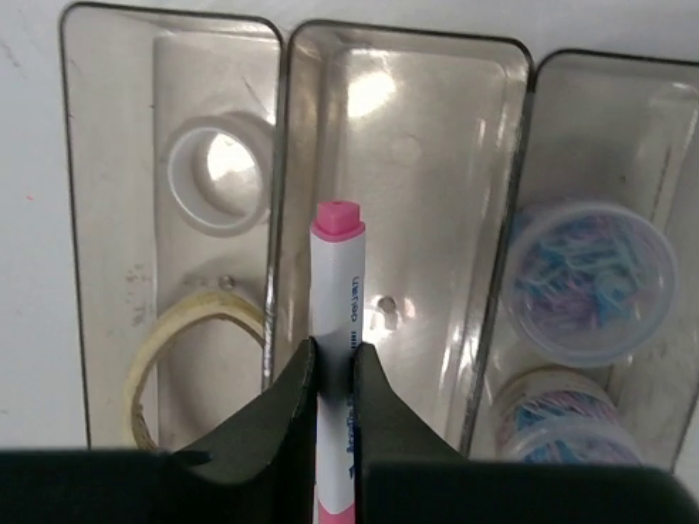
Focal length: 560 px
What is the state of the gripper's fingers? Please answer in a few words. Closed around a pen
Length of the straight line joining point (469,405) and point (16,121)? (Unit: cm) The distance is about 24.3 centimetres.
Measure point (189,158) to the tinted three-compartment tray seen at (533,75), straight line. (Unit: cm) About 15.4 centimetres, straight-line.
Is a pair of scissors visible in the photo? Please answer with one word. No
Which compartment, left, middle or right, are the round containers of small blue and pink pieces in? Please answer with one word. Right
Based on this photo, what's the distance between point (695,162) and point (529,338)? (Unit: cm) Around 10.3 centimetres.
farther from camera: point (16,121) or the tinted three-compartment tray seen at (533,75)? point (16,121)
